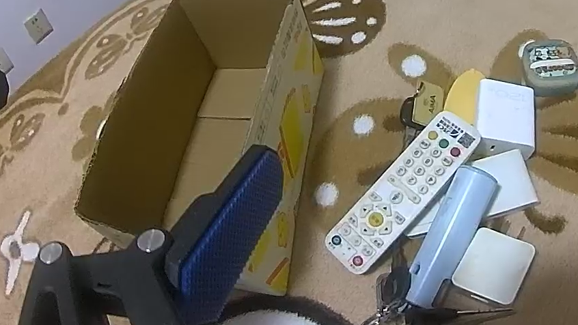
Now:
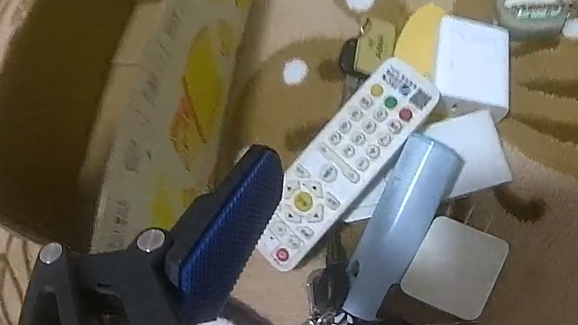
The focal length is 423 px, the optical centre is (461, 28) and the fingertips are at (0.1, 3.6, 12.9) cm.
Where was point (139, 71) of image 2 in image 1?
[253, 122]
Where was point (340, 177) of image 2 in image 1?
[405, 199]
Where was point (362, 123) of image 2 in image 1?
[422, 159]
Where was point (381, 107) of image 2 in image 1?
[436, 147]
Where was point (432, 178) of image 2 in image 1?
[476, 198]
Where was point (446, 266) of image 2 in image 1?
[487, 265]
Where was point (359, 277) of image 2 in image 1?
[419, 274]
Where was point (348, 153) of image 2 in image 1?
[412, 182]
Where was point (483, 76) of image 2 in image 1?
[514, 123]
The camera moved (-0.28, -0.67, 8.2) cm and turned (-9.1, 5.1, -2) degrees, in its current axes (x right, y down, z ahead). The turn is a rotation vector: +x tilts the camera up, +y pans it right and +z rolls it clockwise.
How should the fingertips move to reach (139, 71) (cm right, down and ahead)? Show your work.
In image 1: (253, 122)
Lens distortion: too large to triangulate
Estimated depth: about 16.2 cm
Right of the camera: about -15.7 cm
Down from the camera: about 2.1 cm
Offset = (right, down, depth) - fingertips = (-15.7, 2.1, 16.2) - (0.1, 3.6, 12.9) = (-15.8, -1.5, 3.3) cm
Between the fingers? no
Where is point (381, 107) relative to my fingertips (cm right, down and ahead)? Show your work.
In image 1: (436, 147)
Lens distortion: too large to triangulate
Estimated depth: about 24.0 cm
Right of the camera = (x - centre x) * depth / focal length = (381 - 461) * 24.0 / 423 = -4.5 cm
Down from the camera = (y - centre y) * depth / focal length = (107 - 28) * 24.0 / 423 = 4.5 cm
Offset = (right, down, depth) - fingertips = (-4.5, 4.5, 24.0) - (0.1, 3.6, 12.9) = (-4.6, 0.9, 11.1) cm
Between the fingers? no
